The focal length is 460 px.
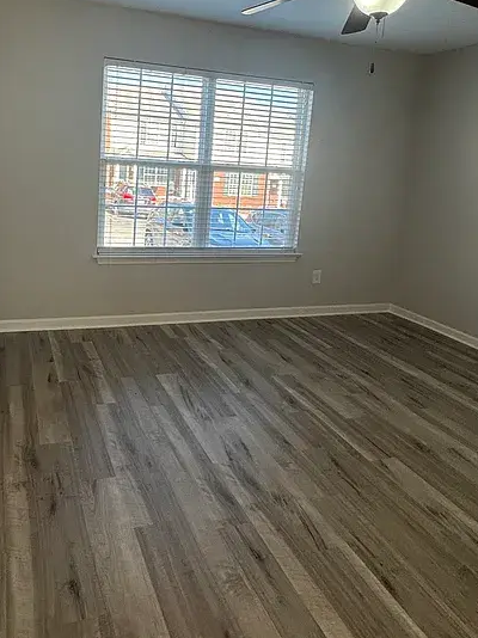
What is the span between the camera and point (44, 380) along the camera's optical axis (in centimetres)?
284

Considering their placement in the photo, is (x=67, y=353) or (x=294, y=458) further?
(x=67, y=353)

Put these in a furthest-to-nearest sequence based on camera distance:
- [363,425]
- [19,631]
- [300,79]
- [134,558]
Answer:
[300,79] → [363,425] → [134,558] → [19,631]

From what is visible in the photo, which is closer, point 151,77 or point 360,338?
point 151,77

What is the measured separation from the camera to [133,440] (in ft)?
7.98

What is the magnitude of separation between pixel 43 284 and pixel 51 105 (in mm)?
1401

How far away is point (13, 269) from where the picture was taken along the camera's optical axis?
131 inches

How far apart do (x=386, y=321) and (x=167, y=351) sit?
7.72 feet

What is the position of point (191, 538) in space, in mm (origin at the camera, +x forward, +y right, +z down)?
(1922, -208, 797)

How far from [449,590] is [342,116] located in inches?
143

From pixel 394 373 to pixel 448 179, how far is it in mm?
1996

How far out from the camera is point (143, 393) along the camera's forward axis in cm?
287

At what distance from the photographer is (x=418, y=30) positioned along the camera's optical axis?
3573mm

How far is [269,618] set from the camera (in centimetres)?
169

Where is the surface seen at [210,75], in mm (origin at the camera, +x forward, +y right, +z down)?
(3557, -239, -2049)

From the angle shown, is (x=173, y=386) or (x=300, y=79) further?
(x=300, y=79)

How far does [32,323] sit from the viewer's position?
3530mm

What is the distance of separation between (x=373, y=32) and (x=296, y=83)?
71cm

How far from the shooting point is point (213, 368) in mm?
3333

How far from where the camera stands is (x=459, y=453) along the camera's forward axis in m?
2.79

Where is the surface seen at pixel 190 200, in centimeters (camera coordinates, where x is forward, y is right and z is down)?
(386, -44, -106)

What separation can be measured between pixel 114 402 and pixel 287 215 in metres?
2.49

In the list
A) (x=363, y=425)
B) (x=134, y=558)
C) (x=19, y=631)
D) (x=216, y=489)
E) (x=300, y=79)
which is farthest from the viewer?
(x=300, y=79)
